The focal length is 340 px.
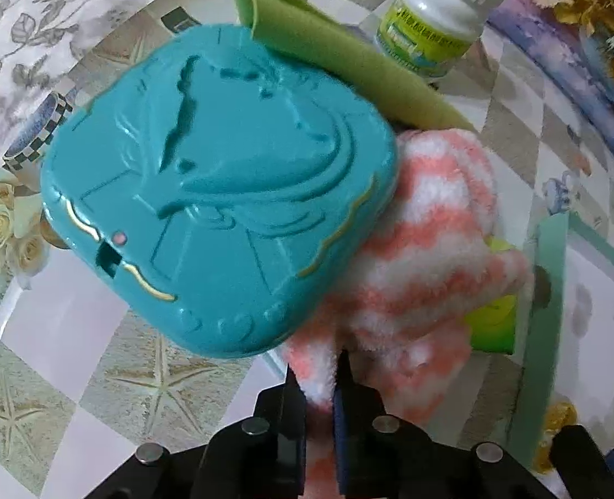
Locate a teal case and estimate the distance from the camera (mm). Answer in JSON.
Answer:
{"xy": [221, 203], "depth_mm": 68}

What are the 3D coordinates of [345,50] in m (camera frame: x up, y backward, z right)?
(0.056, -0.083, 0.011)

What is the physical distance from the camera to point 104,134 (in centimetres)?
6.6

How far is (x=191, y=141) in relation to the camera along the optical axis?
0.07 meters

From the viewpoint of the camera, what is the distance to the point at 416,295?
8.8 cm

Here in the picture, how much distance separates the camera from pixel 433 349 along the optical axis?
107 mm

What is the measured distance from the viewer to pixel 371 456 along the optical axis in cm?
6.8

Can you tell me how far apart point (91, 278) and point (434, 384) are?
15.3cm

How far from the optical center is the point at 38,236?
127mm

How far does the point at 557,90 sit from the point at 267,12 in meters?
0.40

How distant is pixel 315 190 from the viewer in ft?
0.24

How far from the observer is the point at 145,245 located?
0.208 feet

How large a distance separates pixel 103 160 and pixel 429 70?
207 millimetres

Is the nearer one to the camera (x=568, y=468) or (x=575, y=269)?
(x=568, y=468)

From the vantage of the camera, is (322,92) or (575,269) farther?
(575,269)

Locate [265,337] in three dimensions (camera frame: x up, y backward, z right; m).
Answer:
(-0.018, -0.067, -0.008)

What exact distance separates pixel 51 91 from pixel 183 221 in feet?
0.55

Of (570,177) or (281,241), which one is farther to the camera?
(570,177)
